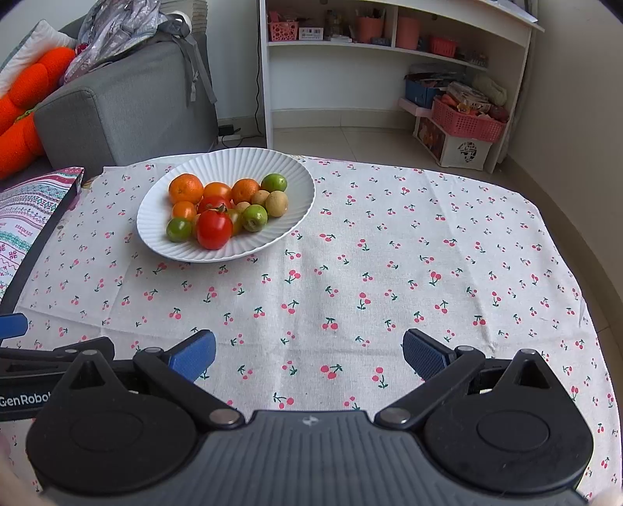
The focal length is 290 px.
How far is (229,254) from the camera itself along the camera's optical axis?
25.6 cm

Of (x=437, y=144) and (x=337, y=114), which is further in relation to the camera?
(x=337, y=114)

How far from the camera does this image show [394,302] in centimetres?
26.9

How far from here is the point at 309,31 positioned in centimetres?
83.0

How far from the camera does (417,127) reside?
1203mm

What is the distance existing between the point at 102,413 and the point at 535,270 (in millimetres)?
417

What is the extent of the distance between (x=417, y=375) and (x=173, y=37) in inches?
36.76

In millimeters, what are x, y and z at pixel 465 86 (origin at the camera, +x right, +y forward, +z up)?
(640, 896, 733)

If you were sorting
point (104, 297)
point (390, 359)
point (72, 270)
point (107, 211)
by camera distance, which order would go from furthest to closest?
1. point (107, 211)
2. point (72, 270)
3. point (104, 297)
4. point (390, 359)

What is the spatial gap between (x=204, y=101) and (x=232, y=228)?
0.867 m

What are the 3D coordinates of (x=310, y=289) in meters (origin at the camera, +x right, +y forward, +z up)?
(0.001, 0.282, -0.024)

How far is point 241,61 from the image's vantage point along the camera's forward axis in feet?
3.173

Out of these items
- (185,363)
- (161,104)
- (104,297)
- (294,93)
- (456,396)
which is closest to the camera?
(456,396)

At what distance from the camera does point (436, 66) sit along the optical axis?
101.2 cm

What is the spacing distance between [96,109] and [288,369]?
0.503 metres

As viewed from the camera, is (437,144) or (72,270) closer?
(72,270)

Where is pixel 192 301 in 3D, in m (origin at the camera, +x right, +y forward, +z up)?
(-0.116, 0.269, -0.036)

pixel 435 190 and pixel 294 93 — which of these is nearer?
pixel 435 190

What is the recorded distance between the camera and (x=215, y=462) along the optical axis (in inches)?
1.64

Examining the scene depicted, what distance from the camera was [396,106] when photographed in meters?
1.225

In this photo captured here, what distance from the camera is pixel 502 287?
0.274 m

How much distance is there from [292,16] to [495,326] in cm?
110.6

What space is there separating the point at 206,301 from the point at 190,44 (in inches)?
30.50
